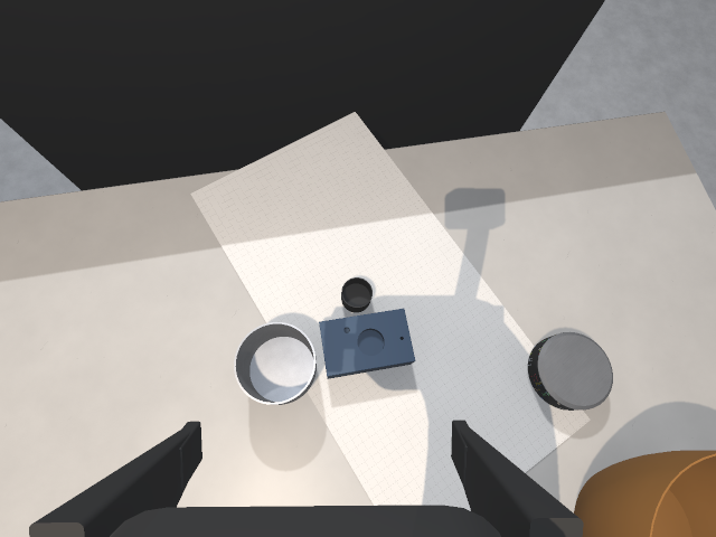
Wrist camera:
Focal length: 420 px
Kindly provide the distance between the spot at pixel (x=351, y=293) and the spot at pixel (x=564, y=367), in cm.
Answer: About 25 centimeters
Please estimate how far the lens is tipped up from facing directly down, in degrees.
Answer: About 19 degrees
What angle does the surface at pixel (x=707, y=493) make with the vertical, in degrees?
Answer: About 15 degrees
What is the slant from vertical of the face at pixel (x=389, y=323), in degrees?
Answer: About 90 degrees
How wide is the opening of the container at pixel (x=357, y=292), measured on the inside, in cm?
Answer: About 3 centimeters
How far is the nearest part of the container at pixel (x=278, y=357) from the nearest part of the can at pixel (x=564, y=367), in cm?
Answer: About 24 centimeters
